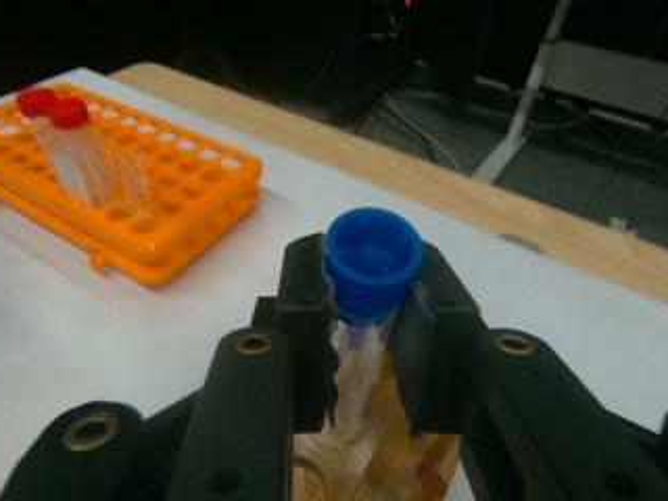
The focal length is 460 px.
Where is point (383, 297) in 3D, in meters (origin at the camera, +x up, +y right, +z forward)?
(-0.009, 0.009, 0.085)

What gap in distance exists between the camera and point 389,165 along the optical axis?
47.5cm

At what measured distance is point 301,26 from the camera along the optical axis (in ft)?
4.74

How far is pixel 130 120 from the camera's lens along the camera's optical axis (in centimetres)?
38.5

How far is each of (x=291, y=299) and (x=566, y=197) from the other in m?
1.64

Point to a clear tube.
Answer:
(360, 360)

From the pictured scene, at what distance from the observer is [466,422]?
0.247 feet

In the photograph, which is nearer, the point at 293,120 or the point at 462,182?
the point at 462,182

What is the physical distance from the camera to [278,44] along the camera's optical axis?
4.923ft

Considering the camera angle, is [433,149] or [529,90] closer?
[529,90]

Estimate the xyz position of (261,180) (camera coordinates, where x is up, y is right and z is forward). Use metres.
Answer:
(0.063, -0.065, 0.407)

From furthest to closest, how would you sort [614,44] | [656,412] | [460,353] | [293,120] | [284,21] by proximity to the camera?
[614,44] → [284,21] → [293,120] → [656,412] → [460,353]

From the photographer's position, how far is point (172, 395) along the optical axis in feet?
0.83

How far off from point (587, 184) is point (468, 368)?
172.9 centimetres

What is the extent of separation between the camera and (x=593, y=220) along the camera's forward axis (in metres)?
1.43

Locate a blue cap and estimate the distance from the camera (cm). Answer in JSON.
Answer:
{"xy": [372, 261], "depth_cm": 9.6}

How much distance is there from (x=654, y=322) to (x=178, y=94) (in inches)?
21.07

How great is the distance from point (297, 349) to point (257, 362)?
0.01 meters

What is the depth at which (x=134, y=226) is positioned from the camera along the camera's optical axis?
11.12 inches
